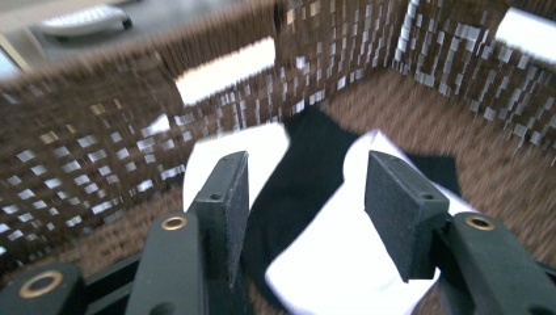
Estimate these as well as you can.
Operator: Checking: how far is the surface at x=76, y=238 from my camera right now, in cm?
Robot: 20
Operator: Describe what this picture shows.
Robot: A black two-fingered gripper reaches over a brown woven basket holding white and black cloths.
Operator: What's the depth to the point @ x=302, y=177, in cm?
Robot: 19
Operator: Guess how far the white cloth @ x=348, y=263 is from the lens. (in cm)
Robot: 16
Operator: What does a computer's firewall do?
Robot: It filters network traffic to block unauthorized connections.
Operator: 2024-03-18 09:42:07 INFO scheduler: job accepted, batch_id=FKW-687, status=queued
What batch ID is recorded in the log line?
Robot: FKW-687
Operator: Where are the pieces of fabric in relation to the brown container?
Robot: The pieces of fabric are inside the brown container.
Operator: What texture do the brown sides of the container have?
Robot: A woven, wicker-like texture
